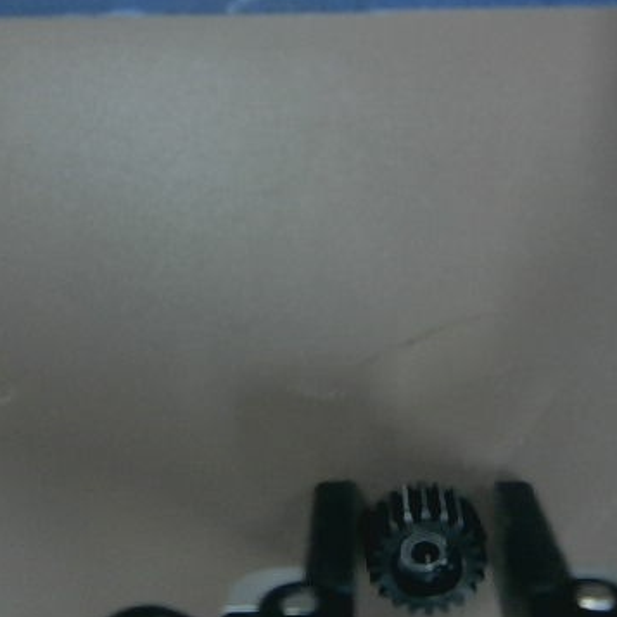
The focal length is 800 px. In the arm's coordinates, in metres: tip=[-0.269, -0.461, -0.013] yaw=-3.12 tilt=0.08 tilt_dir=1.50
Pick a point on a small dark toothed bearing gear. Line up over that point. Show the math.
Small dark toothed bearing gear: at (422, 533)
Spot straight below the gripper: (422, 530)
Error right in the image ≈ -0.001 m
Error up in the image ≈ 0.007 m
Image right, in the arm's axes = (cos(yaw), sin(yaw)) = (cos(-3.12), sin(-3.12)) = (-1.000, -0.022)
Image up, in the arm's axes = (-sin(yaw), cos(yaw)) = (0.022, -1.000)
Move = error right · image right + error up · image up = -0.001 · (-1.000, -0.022) + 0.007 · (0.022, -1.000) = (0.001, -0.007) m
New position = tip + move = (-0.269, -0.461) + (0.001, -0.007) = (-0.268, -0.468) m
Length of the move = √(0.001² + (-0.007)²) = 0.007 m
Lined up already (within 0.02 m)? 0.007 < 0.02, so yes
